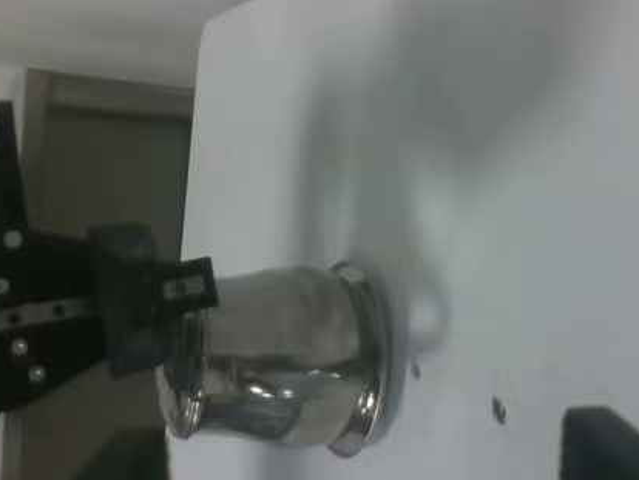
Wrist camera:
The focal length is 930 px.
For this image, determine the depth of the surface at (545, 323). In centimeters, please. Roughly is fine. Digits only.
35
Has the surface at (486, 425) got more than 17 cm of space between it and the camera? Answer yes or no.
Yes.
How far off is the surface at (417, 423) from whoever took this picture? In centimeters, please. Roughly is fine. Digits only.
45
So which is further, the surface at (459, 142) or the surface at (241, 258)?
surface at (241, 258)
